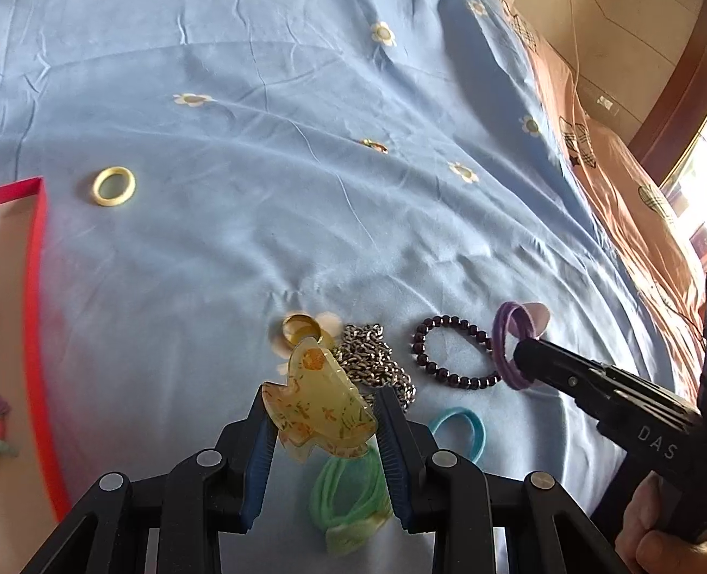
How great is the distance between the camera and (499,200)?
0.380 meters

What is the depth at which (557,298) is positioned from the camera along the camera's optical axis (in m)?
0.294

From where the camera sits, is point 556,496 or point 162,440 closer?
point 556,496

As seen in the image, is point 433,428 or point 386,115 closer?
point 433,428

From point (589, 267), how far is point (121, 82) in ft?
2.350

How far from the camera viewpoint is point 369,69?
443 millimetres

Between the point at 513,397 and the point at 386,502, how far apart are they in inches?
4.82

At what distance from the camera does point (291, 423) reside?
0.329 feet

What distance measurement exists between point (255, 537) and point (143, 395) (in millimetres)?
82

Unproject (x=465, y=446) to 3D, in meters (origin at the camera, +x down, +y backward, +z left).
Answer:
(0.085, -0.160, -0.062)

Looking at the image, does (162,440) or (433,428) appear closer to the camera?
(162,440)

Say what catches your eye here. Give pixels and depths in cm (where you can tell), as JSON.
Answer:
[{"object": "dark bead bracelet", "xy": [450, 355]}, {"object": "silver chain", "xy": [373, 360]}, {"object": "yellow ring", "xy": [112, 185]}, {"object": "red-rimmed tray", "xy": [32, 304]}, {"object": "green hair tie", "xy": [346, 491]}, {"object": "translucent yellow hair clip", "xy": [319, 411], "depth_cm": 10.3}]

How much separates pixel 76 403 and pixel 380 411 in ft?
0.460

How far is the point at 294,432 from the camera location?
0.100m

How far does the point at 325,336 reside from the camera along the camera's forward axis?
18.8cm

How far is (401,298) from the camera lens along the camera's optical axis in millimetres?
223

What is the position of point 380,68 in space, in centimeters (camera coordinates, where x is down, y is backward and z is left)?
(-34.7, -45.0, -5.0)

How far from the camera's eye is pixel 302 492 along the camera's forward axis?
4.85 inches
